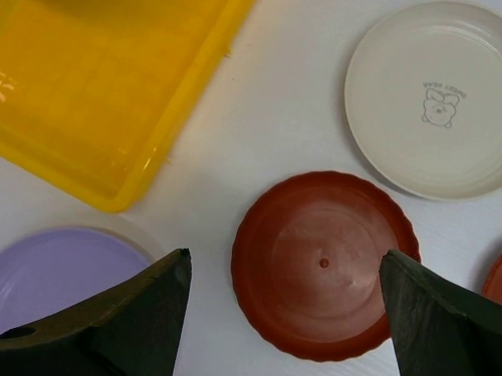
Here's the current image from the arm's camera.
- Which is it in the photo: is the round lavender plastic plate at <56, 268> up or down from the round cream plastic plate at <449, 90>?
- down
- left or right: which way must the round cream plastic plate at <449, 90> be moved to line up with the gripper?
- left
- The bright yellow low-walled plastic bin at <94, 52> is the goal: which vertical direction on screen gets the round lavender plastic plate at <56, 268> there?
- up
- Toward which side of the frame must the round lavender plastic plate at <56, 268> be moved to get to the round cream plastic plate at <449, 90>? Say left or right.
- right
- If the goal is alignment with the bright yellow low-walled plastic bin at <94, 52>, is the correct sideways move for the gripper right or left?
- left
